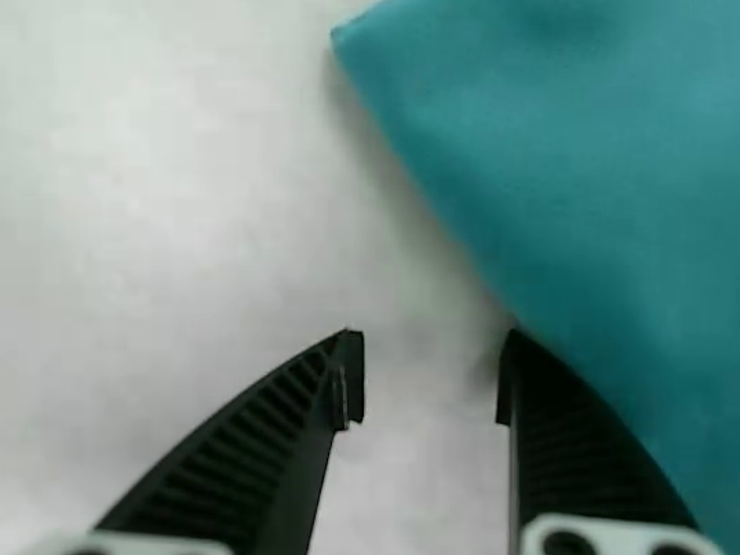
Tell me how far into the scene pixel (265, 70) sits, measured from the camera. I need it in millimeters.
Around 118 millimetres.
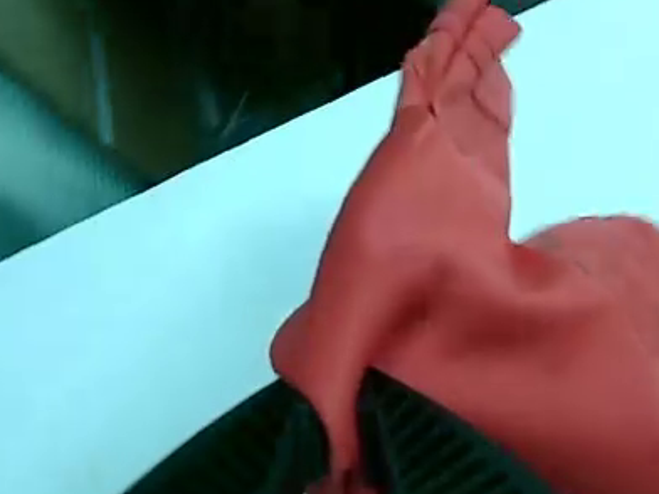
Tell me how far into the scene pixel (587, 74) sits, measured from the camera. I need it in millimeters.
Around 437 millimetres.
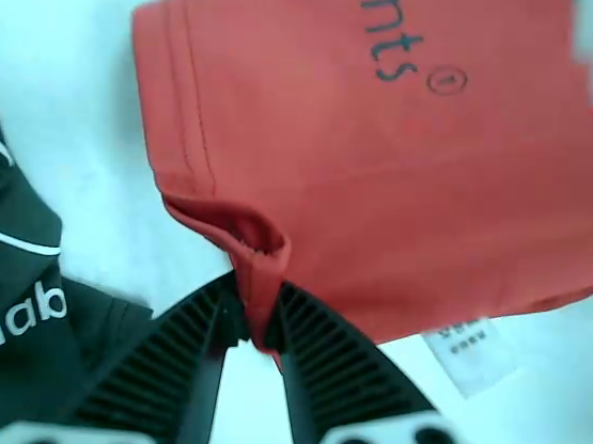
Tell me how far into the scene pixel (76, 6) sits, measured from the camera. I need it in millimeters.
Around 185 millimetres.
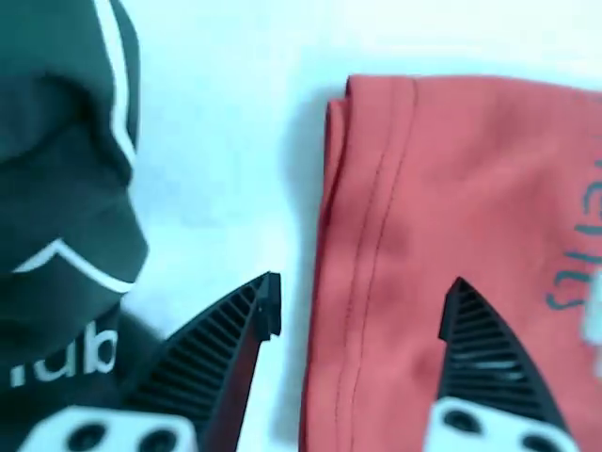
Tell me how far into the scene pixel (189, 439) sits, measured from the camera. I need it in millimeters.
Around 72 millimetres.
